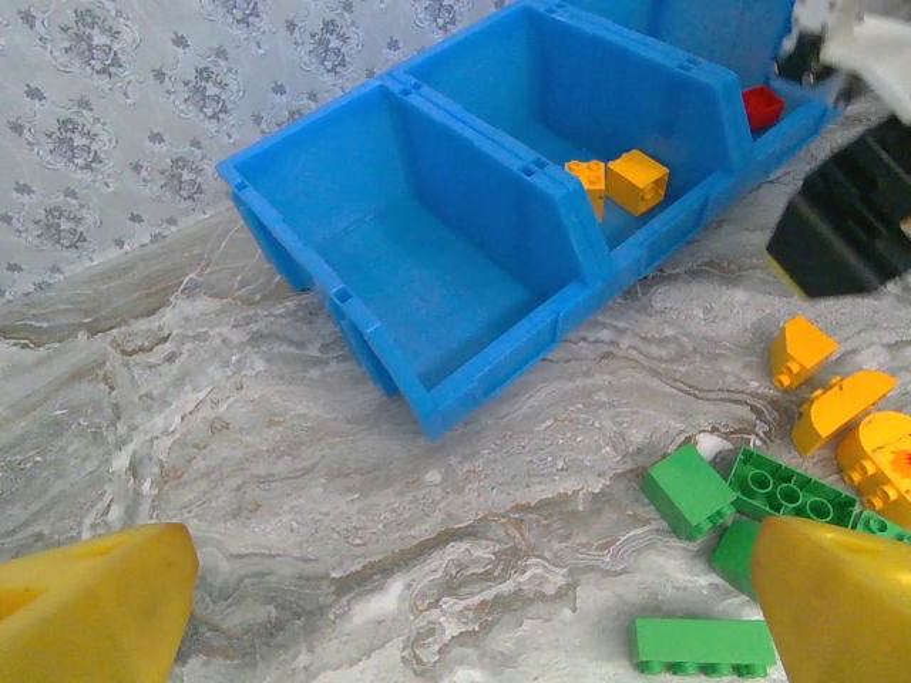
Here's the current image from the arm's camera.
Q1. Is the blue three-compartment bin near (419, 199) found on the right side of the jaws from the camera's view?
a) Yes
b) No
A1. b

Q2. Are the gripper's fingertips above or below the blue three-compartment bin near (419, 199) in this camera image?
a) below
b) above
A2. a

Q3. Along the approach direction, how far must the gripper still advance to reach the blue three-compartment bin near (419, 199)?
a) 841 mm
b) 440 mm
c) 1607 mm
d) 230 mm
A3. b

